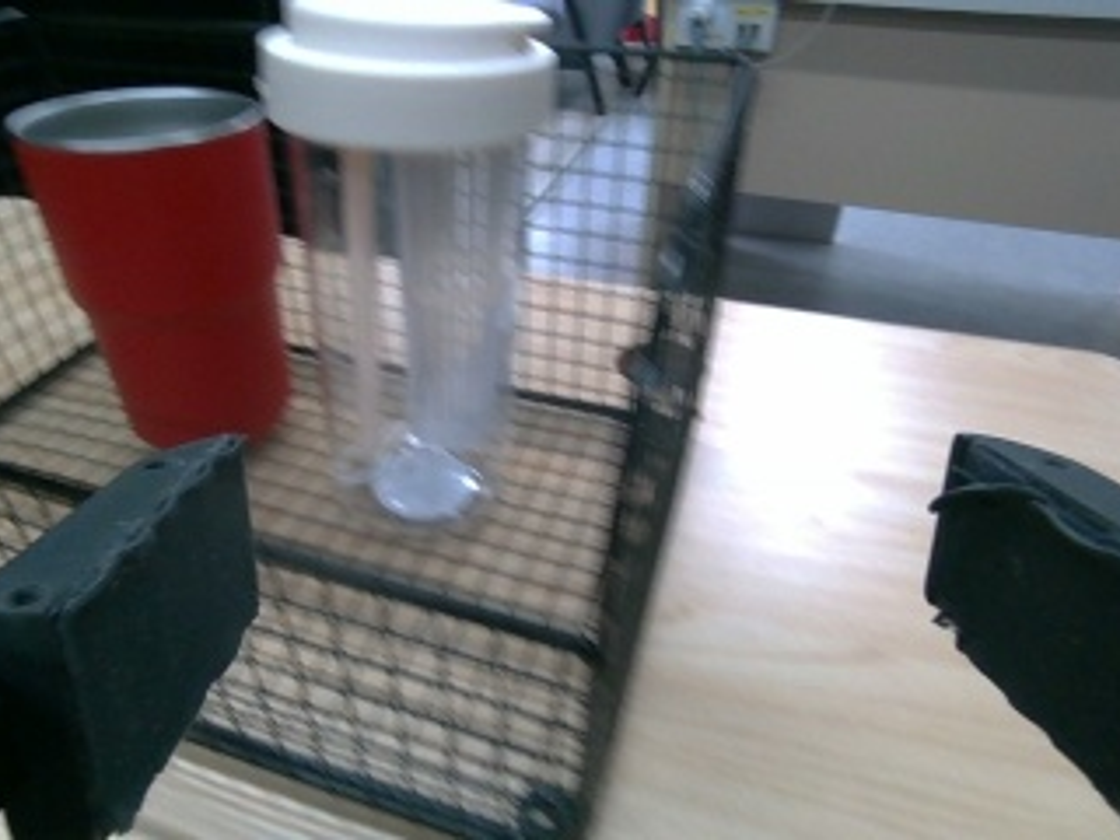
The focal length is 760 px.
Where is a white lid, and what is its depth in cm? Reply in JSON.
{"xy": [418, 75], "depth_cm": 19.1}
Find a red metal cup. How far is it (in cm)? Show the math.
Location: (145, 159)
Endpoints: (67, 282), (278, 249)
Apparent size = sqrt((278 - 67)^2 + (282 - 249)^2) = 214 px
Actual size ≈ 7.5 cm
Depth = focal length * actual size / apparent size = 760 * 7.5 / 214 = 26.6 cm
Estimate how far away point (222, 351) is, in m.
0.296
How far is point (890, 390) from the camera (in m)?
0.392
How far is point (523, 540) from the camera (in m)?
0.300
